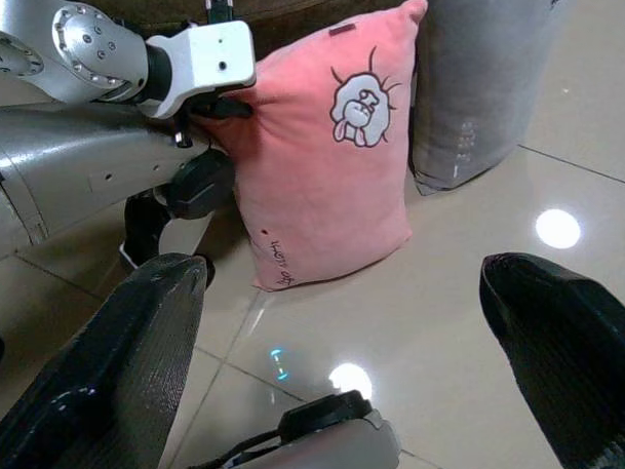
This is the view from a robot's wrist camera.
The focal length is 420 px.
Checking: how far is the surface at (571, 292) from the surface at (474, 160)?
Options: 253.5 cm | 33.2 cm | 128.7 cm | 65.4 cm
65.4 cm
Estimate, in the real 3D scene, the distance from the surface at (170, 132) to the surface at (236, 400).
Options: 21.3 cm | 41.5 cm | 80.8 cm
41.5 cm
What depth does the camera see the surface at (236, 400) at?
Options: 62.7 cm | 129.6 cm | 267.8 cm
62.7 cm
Depth reading at the surface at (170, 132)?
Options: 66.9 cm | 113.1 cm | 191.3 cm | 39.5 cm
39.5 cm
How much deeper does the surface at (474, 160) sit in the image than the surface at (344, 455)?
Options: 36.7 cm | 63.1 cm
36.7 cm
Tell me the distance from the viewpoint to the surface at (117, 348).
Options: 9.6 cm | 6.3 cm
6.3 cm
Which is the far one, the surface at (420, 59) or the surface at (571, 292)?
Options: the surface at (571, 292) | the surface at (420, 59)
the surface at (420, 59)
need distance the surface at (420, 59) to the surface at (117, 348)
Options: 55.7 cm | 84.5 cm
55.7 cm
